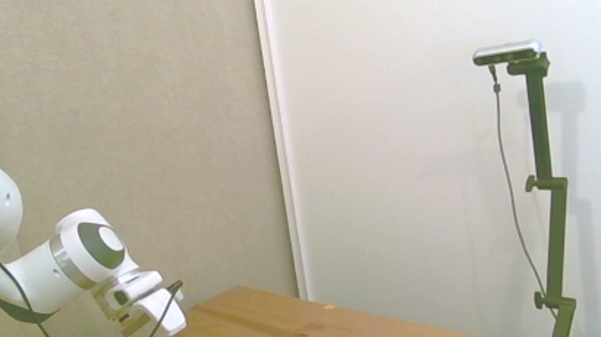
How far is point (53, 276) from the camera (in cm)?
83.2
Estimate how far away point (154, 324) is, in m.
0.900
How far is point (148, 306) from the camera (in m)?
0.882
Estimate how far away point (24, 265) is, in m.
0.839
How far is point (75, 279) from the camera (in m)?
0.841
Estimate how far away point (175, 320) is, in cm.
89.1
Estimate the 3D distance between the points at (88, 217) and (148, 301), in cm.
17.2
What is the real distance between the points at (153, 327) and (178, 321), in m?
0.046
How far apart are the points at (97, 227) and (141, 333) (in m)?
0.195
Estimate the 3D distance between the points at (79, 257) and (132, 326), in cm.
18.1
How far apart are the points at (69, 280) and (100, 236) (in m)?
0.076
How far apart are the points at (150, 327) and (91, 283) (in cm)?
11.6
